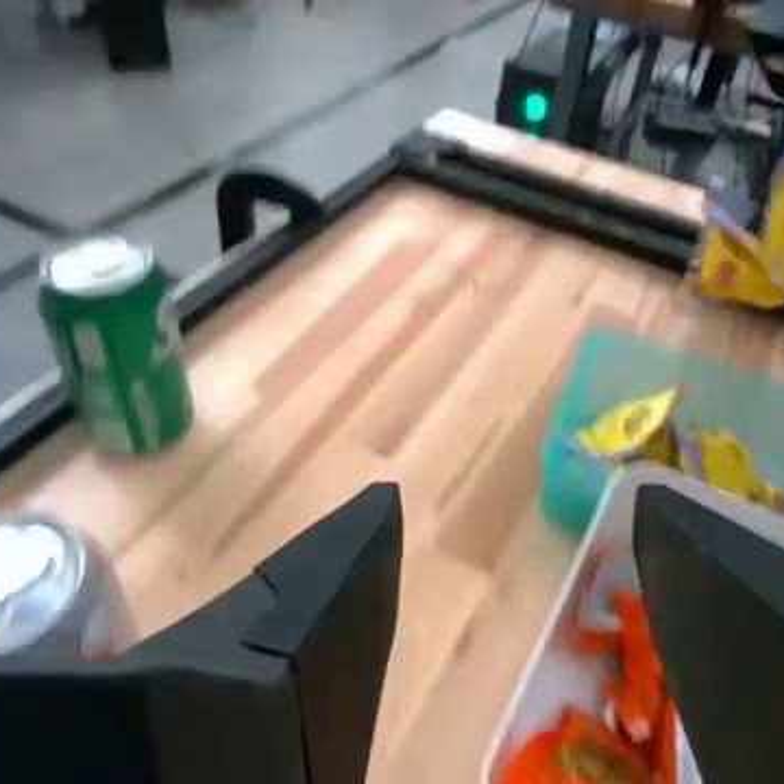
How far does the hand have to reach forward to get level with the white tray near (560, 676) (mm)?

182

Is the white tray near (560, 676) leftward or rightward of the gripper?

right

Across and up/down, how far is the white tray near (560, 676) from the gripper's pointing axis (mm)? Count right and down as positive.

[38, 191]

